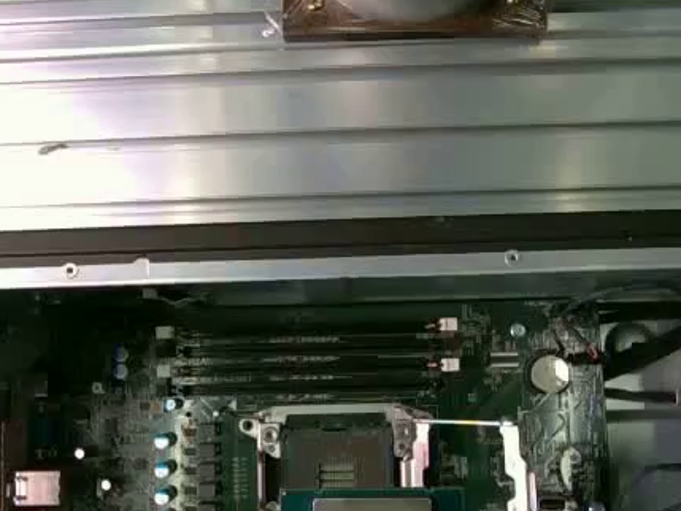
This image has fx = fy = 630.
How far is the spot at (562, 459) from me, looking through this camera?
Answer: Approximately 0.325 m.
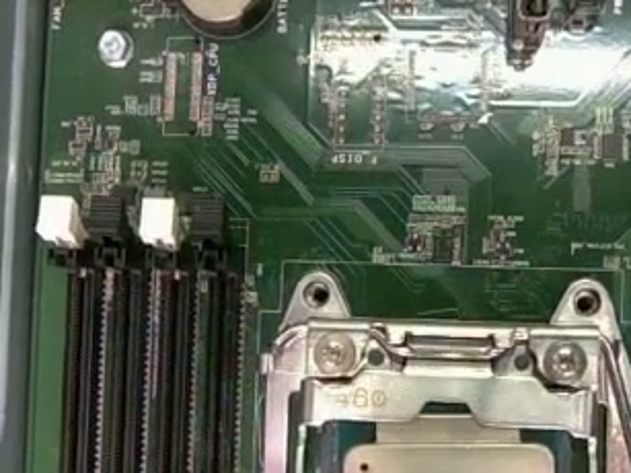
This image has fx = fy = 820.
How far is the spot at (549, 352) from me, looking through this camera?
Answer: Approximately 0.157 m.
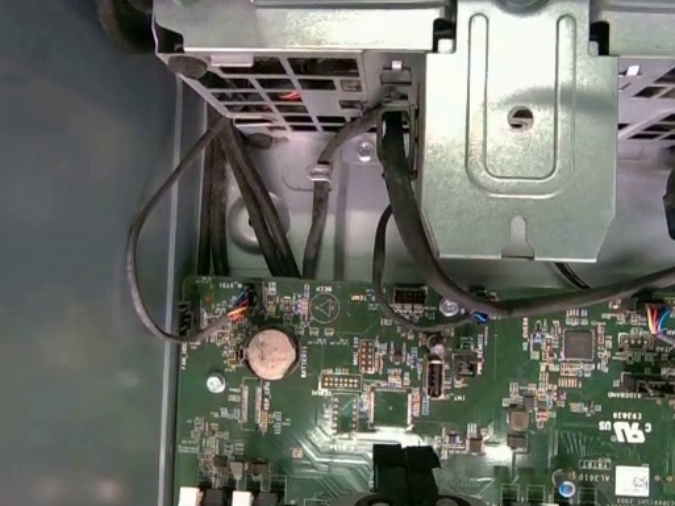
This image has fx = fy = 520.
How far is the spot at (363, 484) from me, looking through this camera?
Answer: Approximately 0.210 m.
